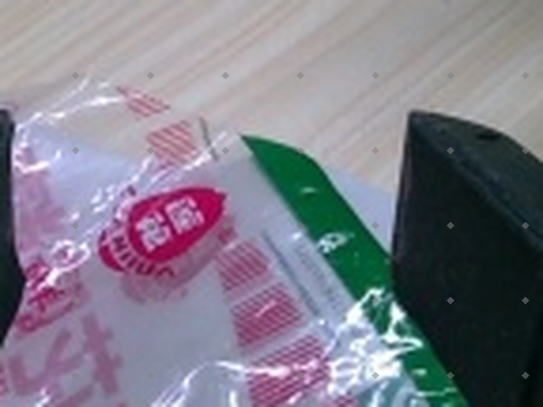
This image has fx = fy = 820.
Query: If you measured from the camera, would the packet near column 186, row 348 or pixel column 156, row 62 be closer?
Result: packet near column 186, row 348
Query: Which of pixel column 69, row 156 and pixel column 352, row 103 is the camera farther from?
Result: pixel column 352, row 103
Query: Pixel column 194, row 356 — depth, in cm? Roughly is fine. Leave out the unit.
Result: 16
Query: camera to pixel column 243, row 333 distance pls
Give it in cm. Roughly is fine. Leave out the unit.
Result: 16
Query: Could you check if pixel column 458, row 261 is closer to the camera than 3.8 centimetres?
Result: no
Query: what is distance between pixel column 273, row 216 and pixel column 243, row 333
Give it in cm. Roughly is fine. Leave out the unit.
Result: 3
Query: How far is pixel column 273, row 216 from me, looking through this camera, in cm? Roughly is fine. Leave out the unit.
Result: 18
